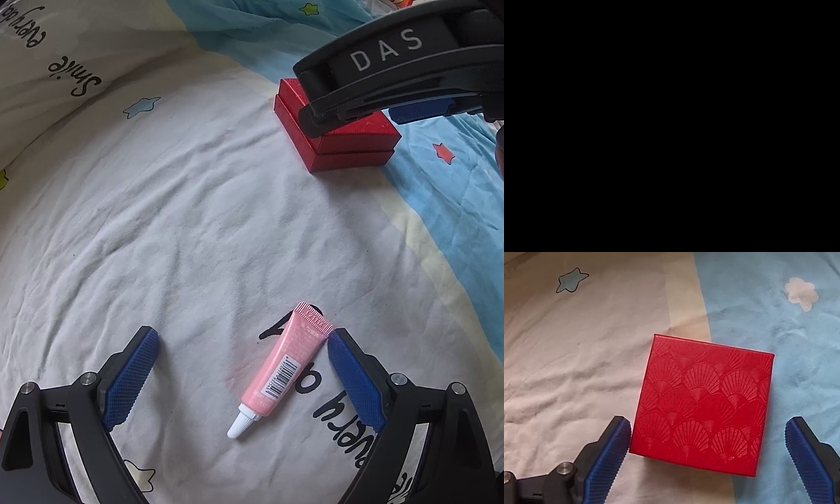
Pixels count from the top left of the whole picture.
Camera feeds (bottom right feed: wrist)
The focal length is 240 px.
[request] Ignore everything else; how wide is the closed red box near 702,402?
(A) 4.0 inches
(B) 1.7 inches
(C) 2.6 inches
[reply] C
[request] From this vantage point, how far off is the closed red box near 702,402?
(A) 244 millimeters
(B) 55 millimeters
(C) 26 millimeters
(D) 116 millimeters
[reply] D
